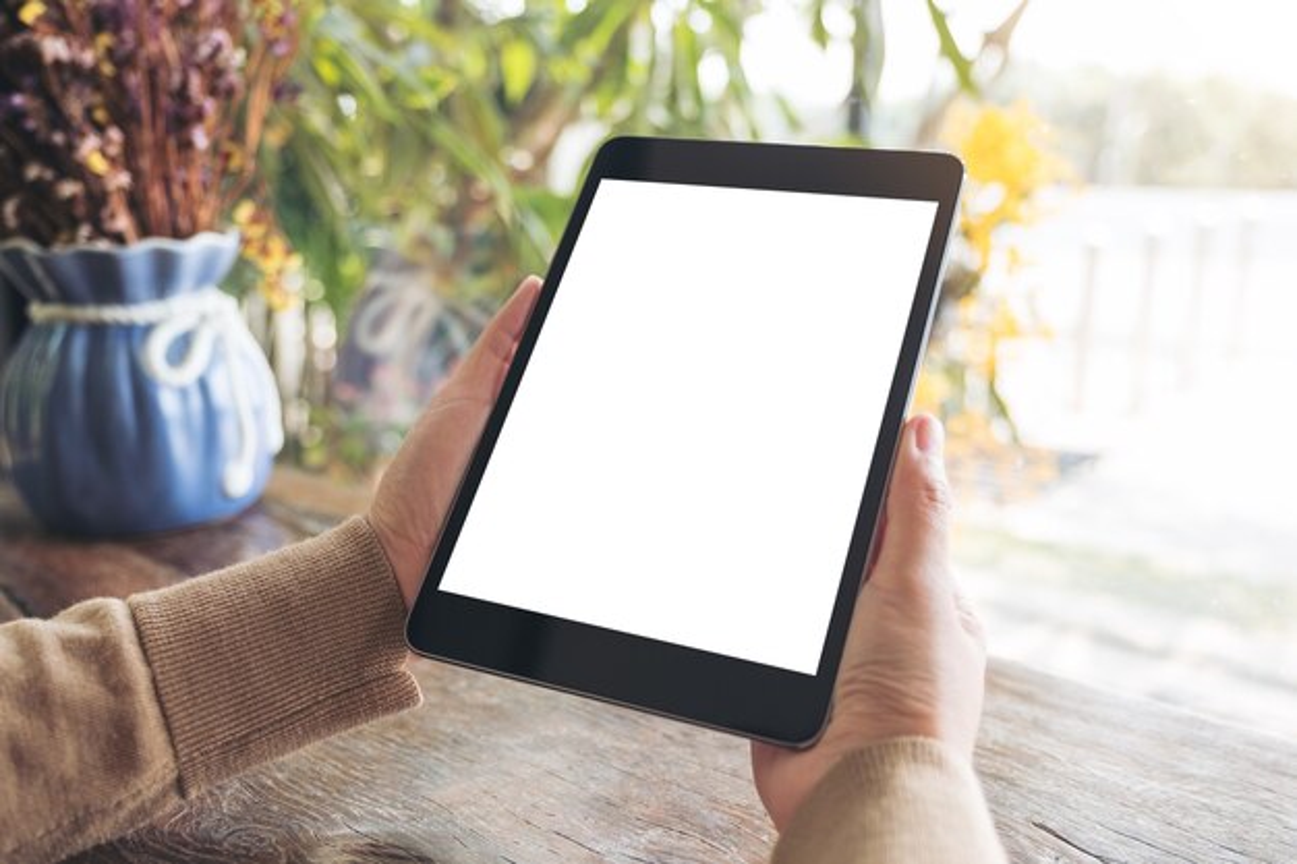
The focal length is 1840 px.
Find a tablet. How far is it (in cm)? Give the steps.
Position in the image: (697, 434)
Edge pixels: (577, 690), (833, 148)
Apparent size = √((833 − 577)² + (690 − 148)²) = 599 px
True size ≈ 19.0 cm
Distance = focal length × true size ÷ apparent size = 1840 × 19.0 ÷ 599 = 58.4 cm
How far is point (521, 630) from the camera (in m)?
0.574
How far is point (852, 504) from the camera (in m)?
0.553
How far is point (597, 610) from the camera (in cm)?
57.0
